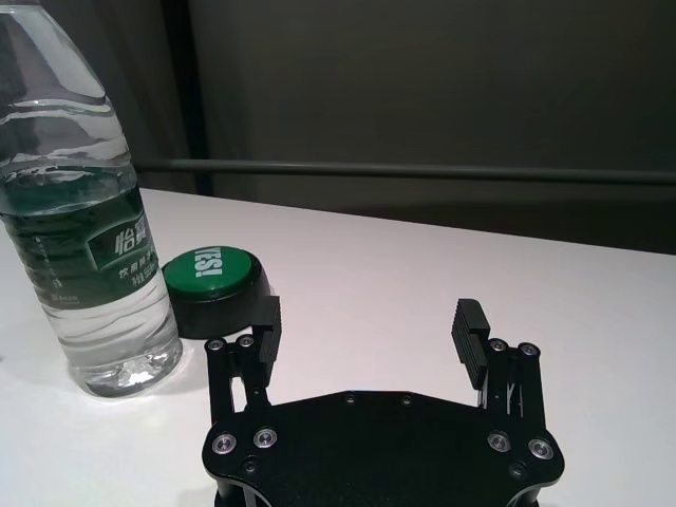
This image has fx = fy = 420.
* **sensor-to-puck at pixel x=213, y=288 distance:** 26.4 centimeters
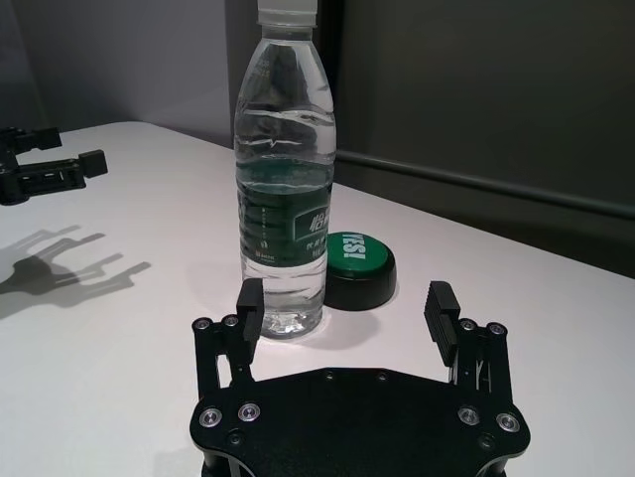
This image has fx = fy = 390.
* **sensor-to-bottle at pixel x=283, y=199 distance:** 23.7 centimeters
